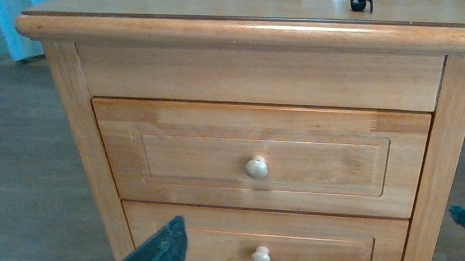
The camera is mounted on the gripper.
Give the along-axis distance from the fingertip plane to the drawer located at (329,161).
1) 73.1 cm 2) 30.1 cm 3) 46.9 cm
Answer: 2
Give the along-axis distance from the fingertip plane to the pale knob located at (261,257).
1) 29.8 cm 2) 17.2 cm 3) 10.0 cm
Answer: 1
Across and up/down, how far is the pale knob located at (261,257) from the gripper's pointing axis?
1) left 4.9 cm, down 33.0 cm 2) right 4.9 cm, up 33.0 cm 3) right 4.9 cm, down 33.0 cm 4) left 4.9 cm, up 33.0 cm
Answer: 1
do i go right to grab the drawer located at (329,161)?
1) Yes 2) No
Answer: 1
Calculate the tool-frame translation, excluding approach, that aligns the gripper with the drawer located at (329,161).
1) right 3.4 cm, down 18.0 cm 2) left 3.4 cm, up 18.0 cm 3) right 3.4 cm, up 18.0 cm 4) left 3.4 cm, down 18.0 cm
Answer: 1
